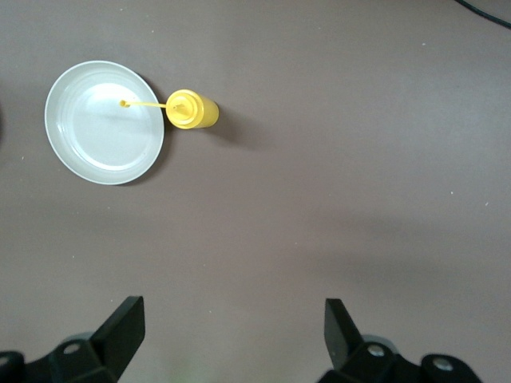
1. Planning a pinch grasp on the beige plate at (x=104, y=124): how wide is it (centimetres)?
20 centimetres.
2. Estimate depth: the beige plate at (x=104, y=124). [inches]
20 inches.
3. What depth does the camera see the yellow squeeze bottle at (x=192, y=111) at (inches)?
15 inches.
